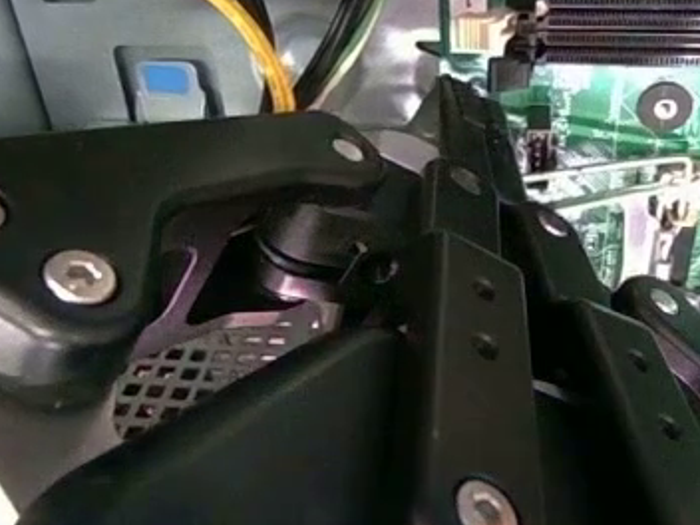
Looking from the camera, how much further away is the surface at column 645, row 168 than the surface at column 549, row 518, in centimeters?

10.0 cm

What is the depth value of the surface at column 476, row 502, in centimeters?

6.6 cm

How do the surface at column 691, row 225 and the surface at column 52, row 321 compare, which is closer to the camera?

the surface at column 52, row 321

